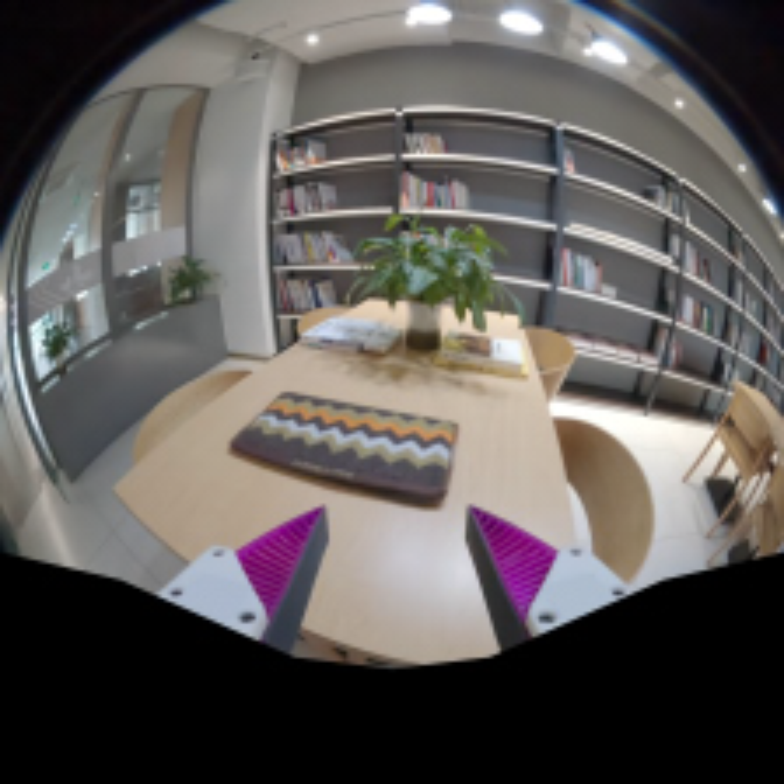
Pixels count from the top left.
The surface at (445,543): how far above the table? 0.000 metres
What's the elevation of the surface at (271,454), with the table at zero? 0.017 metres
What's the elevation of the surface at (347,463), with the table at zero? 0.018 metres
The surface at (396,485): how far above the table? 0.019 metres
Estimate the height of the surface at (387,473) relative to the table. 0.018 metres
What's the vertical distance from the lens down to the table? 0.300 metres
